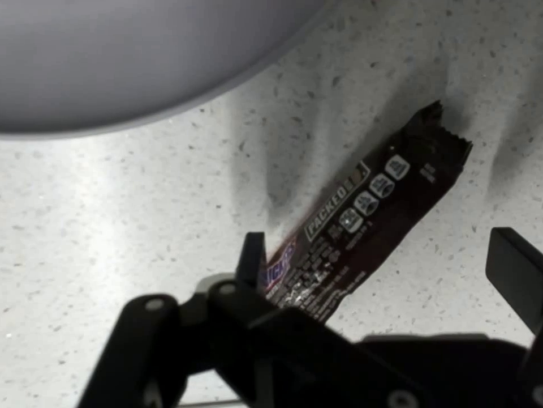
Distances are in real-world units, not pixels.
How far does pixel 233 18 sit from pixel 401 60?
63 mm

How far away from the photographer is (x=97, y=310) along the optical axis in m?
0.194

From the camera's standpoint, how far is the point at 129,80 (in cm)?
13.7

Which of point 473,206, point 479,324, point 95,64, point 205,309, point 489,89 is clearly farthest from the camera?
point 479,324

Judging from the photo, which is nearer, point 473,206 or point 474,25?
point 474,25

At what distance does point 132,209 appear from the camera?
0.171m

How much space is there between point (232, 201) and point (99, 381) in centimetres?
9.8

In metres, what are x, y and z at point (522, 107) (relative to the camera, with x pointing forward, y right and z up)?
(0.162, 0.103, 0.039)

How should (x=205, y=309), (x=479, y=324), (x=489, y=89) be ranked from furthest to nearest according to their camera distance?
1. (x=479, y=324)
2. (x=489, y=89)
3. (x=205, y=309)

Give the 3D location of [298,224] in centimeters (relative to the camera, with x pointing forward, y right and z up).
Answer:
(18.0, 1.2, -0.9)

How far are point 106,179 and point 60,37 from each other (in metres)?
0.053

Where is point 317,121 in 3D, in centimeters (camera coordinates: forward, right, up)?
(15.9, 1.8, 3.2)

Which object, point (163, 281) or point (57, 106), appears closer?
point (57, 106)

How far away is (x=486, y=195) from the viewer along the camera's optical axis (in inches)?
7.11

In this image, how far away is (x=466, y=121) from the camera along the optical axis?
6.43 inches

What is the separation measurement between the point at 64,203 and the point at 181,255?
50 mm

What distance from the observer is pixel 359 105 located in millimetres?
157

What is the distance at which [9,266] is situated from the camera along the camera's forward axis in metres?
0.179

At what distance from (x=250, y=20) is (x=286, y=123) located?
0.041m

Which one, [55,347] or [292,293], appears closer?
[292,293]

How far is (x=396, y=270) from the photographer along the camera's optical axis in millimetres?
197

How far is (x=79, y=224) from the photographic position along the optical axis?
17.2 centimetres
